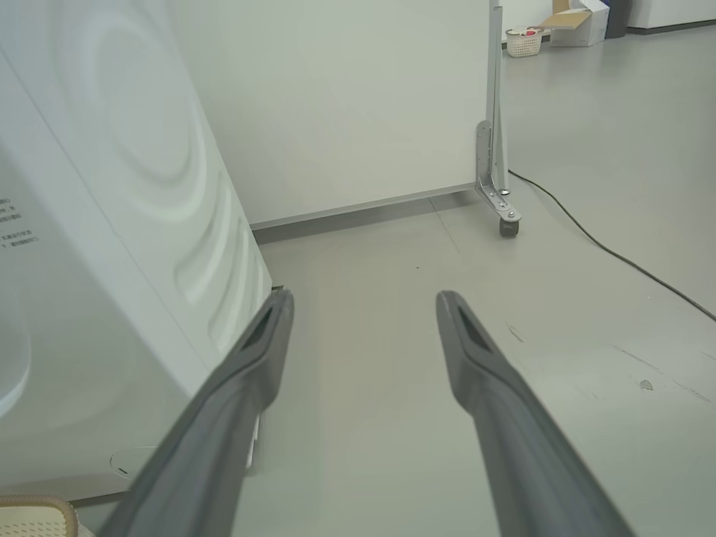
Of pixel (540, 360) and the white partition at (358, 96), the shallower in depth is pixel (540, 360).
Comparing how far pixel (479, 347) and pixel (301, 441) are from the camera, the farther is pixel (301, 441).
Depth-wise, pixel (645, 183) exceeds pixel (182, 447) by 95.4 centimetres.
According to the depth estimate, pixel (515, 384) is 7.7 centimetres from the camera.
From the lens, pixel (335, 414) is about 58.6 centimetres away.
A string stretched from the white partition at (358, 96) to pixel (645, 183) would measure 81.4 centimetres.
